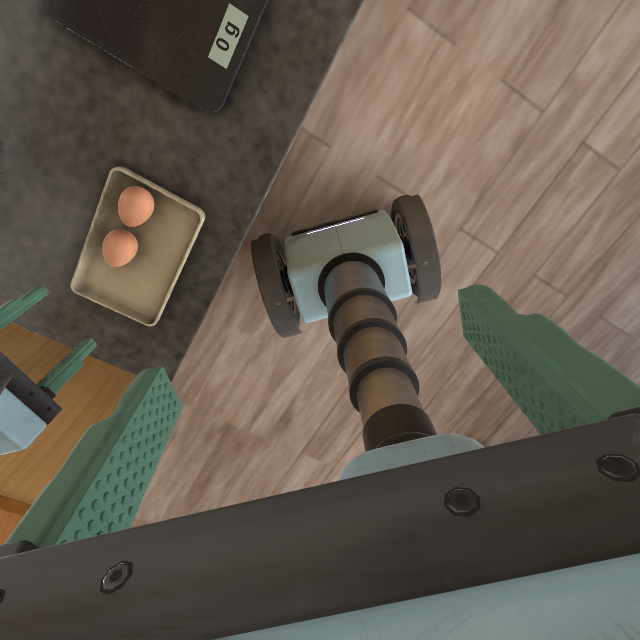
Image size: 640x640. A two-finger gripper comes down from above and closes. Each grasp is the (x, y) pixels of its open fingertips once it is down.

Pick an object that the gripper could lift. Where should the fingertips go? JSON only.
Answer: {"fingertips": [[107, 224], [139, 264]]}

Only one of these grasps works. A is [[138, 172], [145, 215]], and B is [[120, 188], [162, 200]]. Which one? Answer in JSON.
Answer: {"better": "B", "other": "finger_hits_object"}

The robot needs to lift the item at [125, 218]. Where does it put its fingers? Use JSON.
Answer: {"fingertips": [[117, 199], [163, 210]]}

